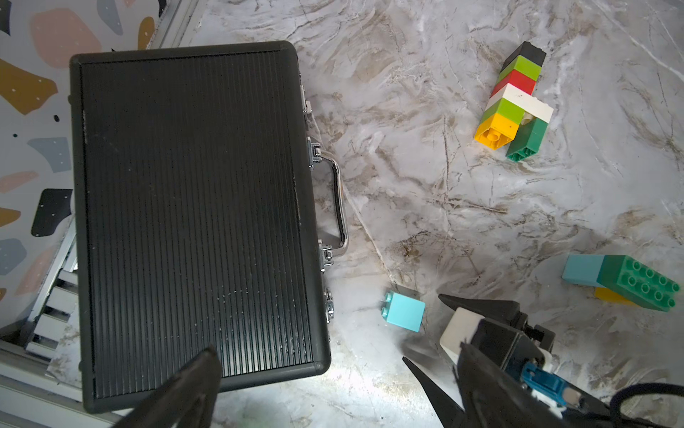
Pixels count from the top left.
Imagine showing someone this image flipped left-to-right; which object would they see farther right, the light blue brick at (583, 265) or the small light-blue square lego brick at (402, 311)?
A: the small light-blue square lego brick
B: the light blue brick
A
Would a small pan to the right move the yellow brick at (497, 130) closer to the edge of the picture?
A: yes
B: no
B
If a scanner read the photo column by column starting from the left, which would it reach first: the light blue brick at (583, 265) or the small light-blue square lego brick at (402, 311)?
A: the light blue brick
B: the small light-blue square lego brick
B
